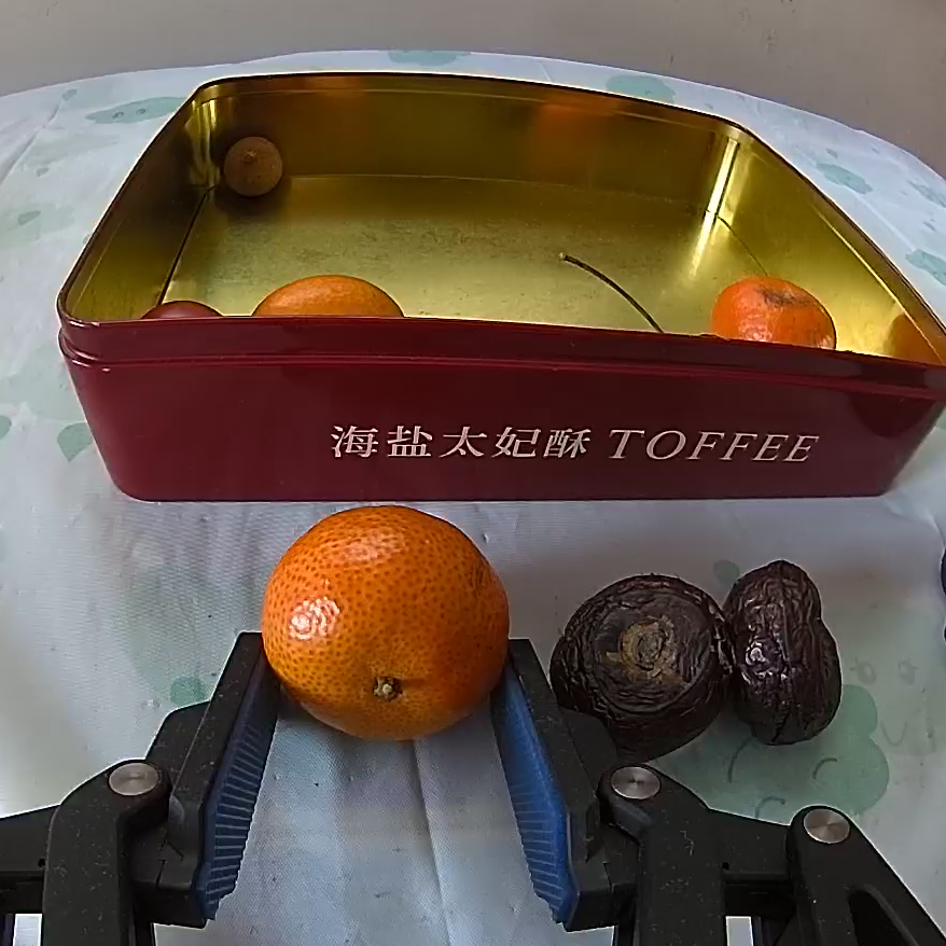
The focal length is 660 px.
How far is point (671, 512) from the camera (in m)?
0.156
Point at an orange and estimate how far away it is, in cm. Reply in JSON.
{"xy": [387, 611], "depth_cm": 9.9}
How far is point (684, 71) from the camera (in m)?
0.525
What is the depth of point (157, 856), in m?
0.067
